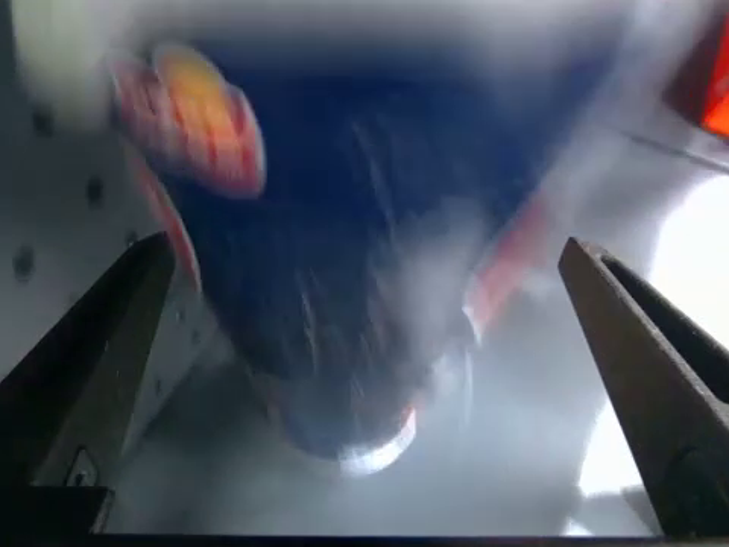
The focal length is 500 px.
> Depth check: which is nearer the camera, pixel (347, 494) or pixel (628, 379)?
Pixel (628, 379)
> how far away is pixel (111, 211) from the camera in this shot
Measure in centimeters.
13.1 cm
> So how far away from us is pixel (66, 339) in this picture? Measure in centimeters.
8.2 cm
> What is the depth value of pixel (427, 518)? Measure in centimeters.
19.8 cm
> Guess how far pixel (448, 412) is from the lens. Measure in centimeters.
22.0 cm
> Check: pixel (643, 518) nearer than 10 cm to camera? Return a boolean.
False
